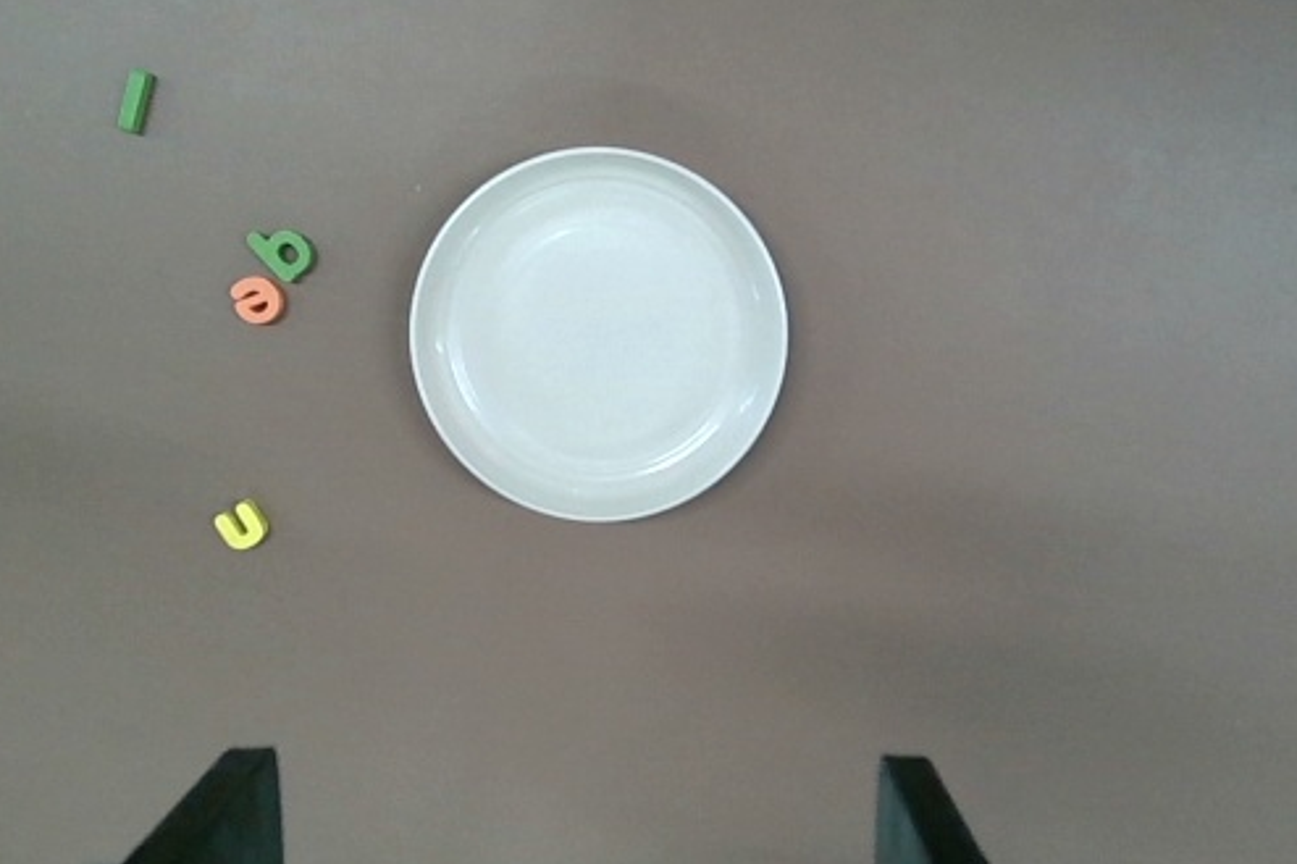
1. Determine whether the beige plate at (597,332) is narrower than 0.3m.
yep
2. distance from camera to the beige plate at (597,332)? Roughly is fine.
In camera coordinates, the beige plate at (597,332) has a depth of 55cm.
